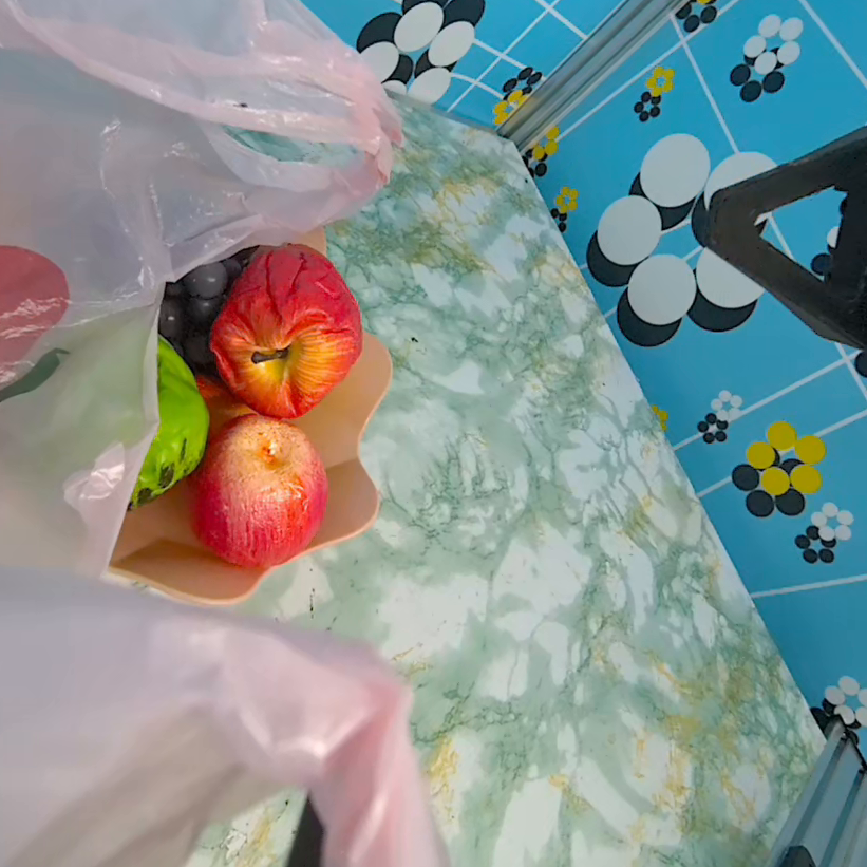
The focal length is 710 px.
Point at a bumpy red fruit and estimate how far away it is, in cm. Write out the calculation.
Position in the image: (289, 324)
Opposite edges: (230, 387), (340, 276)
Apparent span = √((340 - 230)² + (387 - 276)²) = 156 px
Physical span ≈ 6.8 cm
Depth = focal length × physical span / apparent span = 710 × 6.8 / 156 = 30.9 cm
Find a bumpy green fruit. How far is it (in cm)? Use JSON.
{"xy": [184, 412], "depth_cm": 27.0}
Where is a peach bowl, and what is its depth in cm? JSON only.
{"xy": [155, 553], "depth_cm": 28.4}
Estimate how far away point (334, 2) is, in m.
0.655
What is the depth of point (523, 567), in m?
0.515
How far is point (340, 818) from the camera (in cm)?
7.6
